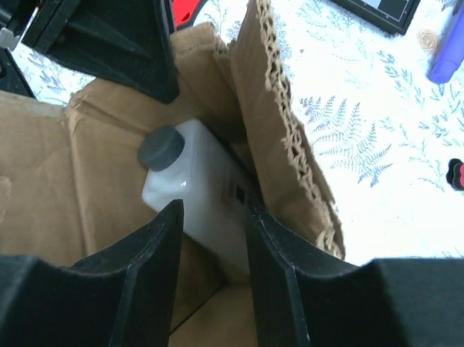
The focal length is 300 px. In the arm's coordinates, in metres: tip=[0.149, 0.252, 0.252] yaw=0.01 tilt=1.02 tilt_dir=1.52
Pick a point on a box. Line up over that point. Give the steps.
Box: at (59, 175)
Spot straight below the gripper: (199, 209)
Gap right in the picture ≈ -0.086 m
Gap up in the picture ≈ 0.017 m
Picture right, in the arm's axes = (cos(yaw), sin(yaw)) = (cos(0.01), sin(0.01)) = (1.000, 0.010)
Picture up, in the arm's axes = (-sin(yaw), cos(yaw)) = (-0.010, 1.000)
Move = gap right × picture right + gap up × picture up = -0.086 × (1.000, 0.010) + 0.017 × (-0.010, 1.000) = (-0.086, 0.016) m
Goal = tip + move = (0.149, 0.252) + (-0.086, 0.016) = (0.063, 0.268) m
Distance to move = √((-0.086)² + 0.016²) = 0.087 m
Lined up to begin with (within 0.02 m)? 0.087 ≥ 0.02, so no
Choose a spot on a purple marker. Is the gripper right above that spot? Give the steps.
Purple marker: at (449, 59)
Spot straight below the gripper: (199, 209)
Gap right in the picture ≈ 0.341 m
Gap up in the picture ≈ 0.206 m
Picture right, in the arm's axes = (cos(yaw), sin(yaw)) = (cos(0.01), sin(0.01)) = (1.000, 0.010)
Picture up, in the arm's axes = (-sin(yaw), cos(yaw)) = (-0.010, 1.000)
Move = gap right × picture right + gap up × picture up = 0.341 × (1.000, 0.010) + 0.206 × (-0.010, 1.000) = (0.339, 0.209) m
Goal = tip + move = (0.149, 0.252) + (0.339, 0.209) = (0.488, 0.461) m
Distance to move = √(0.339² + 0.209²) = 0.398 m
Lined up (within 0.02 m)? 0.398 ≥ 0.02, so no
